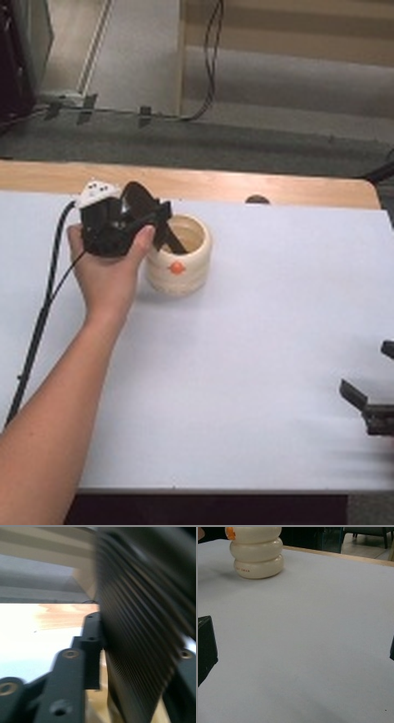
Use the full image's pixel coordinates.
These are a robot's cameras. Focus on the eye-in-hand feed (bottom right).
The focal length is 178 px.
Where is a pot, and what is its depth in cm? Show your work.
Position in the image: (257, 551)
Edges: (231, 553), (280, 553)
Apparent size = 280 - 231 = 49 px
Physical size: about 9.0 cm
Depth = focal length * physical size / apparent size = 178 * 9.0 / 49 = 32.7 cm
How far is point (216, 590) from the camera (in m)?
0.32
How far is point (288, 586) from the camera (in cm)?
31.5
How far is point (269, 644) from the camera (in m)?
0.20
